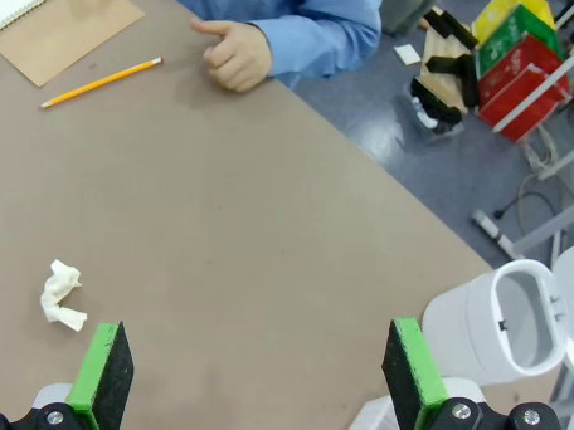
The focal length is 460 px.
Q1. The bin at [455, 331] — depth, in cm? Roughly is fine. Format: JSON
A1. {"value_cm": 49}

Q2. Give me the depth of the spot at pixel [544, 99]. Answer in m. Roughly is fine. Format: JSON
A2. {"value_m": 1.95}

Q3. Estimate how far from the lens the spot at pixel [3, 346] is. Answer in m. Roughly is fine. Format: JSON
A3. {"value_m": 0.39}

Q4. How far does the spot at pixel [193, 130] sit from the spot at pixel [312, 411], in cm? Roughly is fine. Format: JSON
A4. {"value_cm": 37}

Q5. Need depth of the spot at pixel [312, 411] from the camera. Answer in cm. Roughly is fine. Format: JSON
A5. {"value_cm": 48}

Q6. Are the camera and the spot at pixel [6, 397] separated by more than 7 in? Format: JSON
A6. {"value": true}

